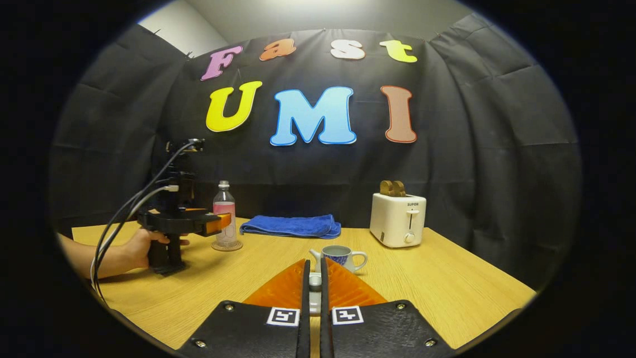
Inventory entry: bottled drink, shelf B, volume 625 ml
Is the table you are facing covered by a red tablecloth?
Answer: No, the tabletop is bare and looks like light wood.
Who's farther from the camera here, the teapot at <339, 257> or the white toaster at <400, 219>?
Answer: The white toaster.
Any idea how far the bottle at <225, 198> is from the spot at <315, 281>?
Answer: Approximately 386 mm.
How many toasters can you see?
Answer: One toaster.
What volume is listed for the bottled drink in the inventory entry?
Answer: The listed volume is 625 ml.
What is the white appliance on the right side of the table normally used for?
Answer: It is normally used for toasting slices of bread.
